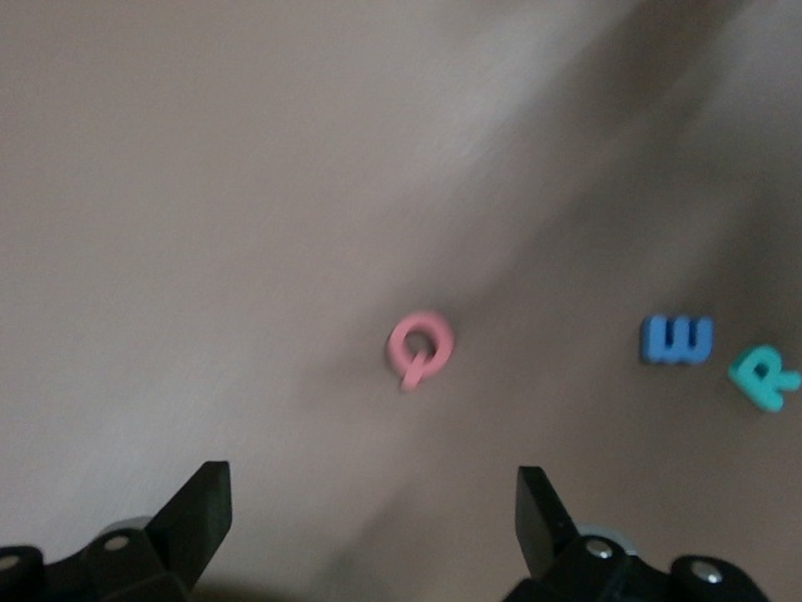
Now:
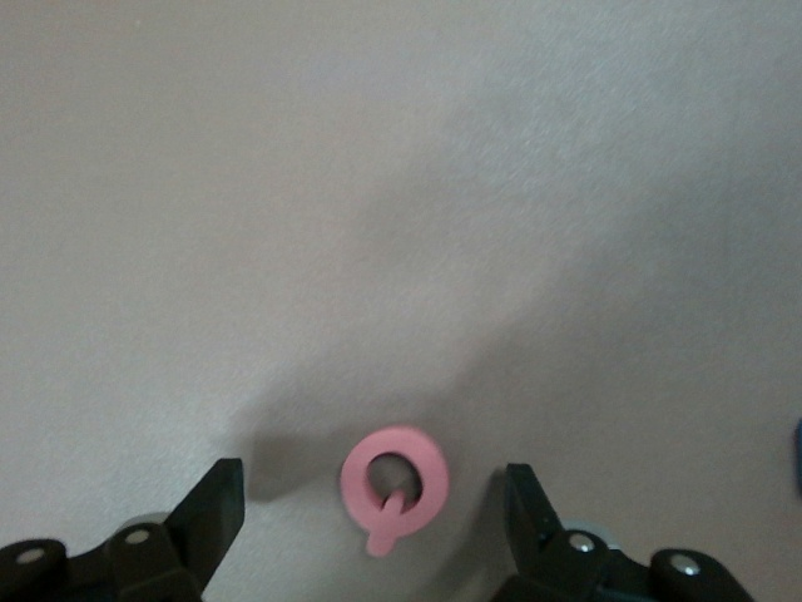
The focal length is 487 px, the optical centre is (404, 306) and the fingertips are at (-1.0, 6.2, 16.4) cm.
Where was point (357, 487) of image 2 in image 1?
[398, 348]
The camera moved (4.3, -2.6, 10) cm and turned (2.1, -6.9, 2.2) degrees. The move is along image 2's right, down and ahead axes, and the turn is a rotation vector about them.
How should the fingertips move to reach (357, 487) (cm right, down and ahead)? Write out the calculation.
Same point in image 1: (398, 348)
Lens distortion: small
With the camera's turn undone = (398, 348) rotated by (-2.1, 6.9, -2.2) degrees = (459, 365)
Parallax in y = 365 − 487 = -122 px
Pixels from centre = 365 − 306 = 59 px
Depth = (focal length × move down − pixels from centre × move ahead) ÷ parallax = (487 × (-2.6) − 59 × 10) ÷ (-122) = (-1266.2 − 590) ÷ (-122) = -1856.2 ÷ (-122) = 15.2 cm
Right of the camera = (x − centre x) × depth ÷ focal length = (357 − 404) × 15.2 ÷ 487 = -1.5 cm
Down from the camera = (y − centre y) × depth ÷ focal length = (487 − 306) × 15.2 ÷ 487 = 5.6 cm
Offset = (right, down, depth) − fingertips = (-1.5, 5.6, 15.2) − (-1.0, 6.2, 16.4) = (-0.5, -0.6, -1.2) cm
Between the fingers? yes
